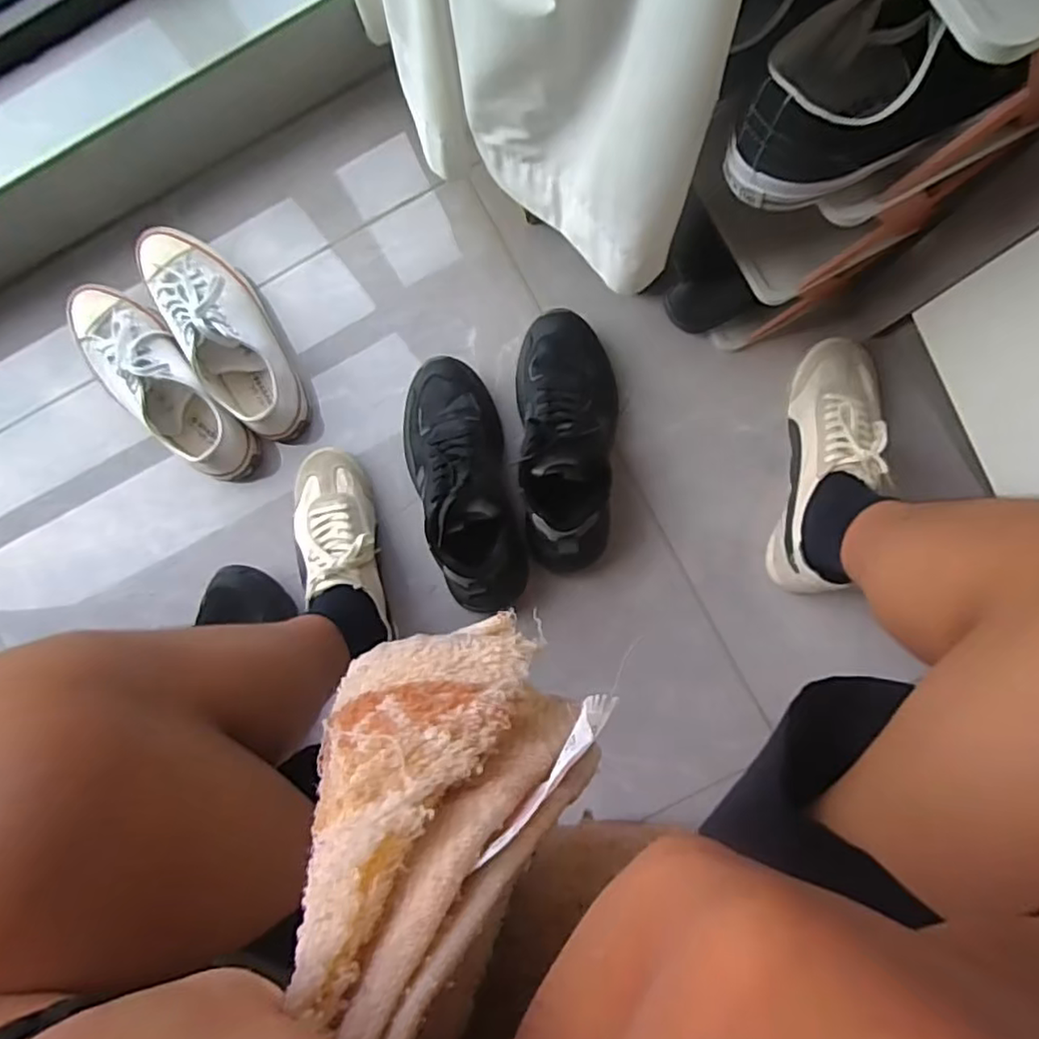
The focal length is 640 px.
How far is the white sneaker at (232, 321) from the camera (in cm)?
79.2
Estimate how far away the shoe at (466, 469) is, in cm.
73.9
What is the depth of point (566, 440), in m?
0.679
